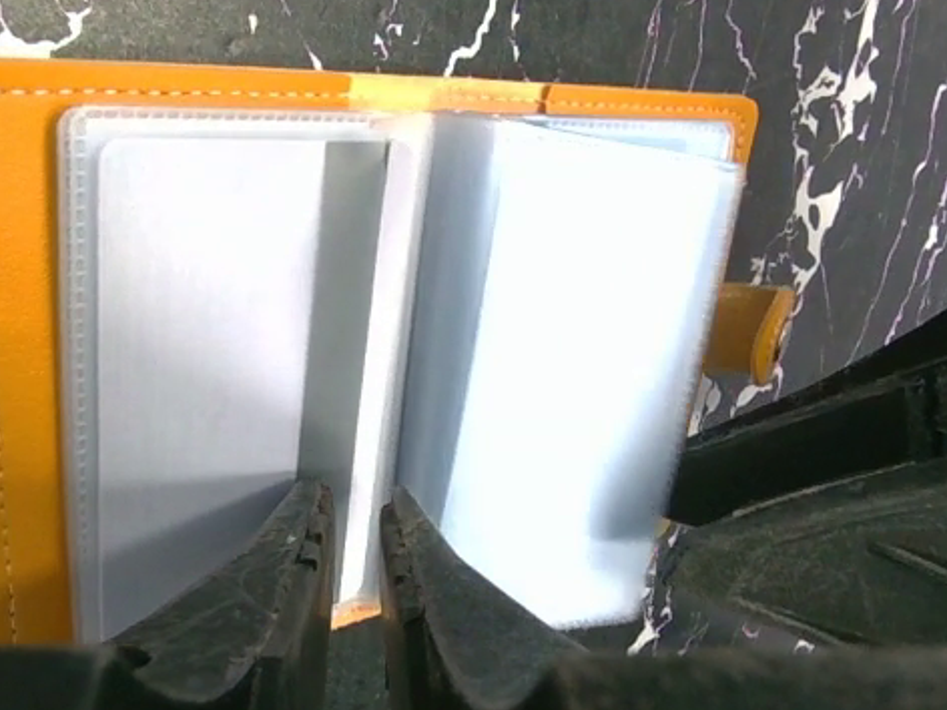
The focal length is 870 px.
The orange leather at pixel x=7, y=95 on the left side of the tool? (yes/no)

yes

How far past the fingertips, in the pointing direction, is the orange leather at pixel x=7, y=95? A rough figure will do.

7 mm

